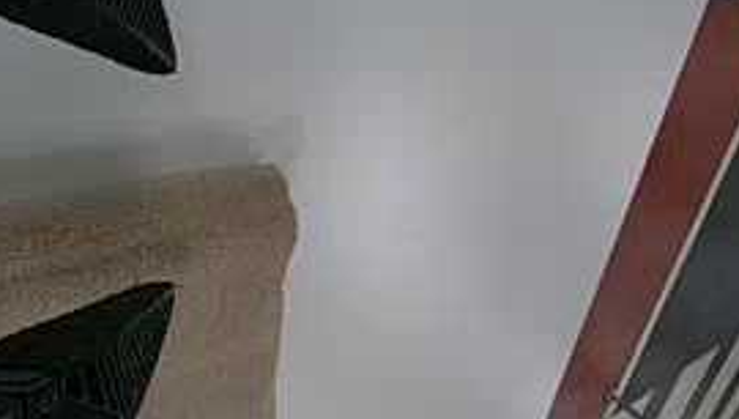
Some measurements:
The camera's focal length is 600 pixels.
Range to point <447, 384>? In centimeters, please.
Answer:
53.1
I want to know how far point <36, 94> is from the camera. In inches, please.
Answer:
9.1
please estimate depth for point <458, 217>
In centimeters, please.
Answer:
41.8
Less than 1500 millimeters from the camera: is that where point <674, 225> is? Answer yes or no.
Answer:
no
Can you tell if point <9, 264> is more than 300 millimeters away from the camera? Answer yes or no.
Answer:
no
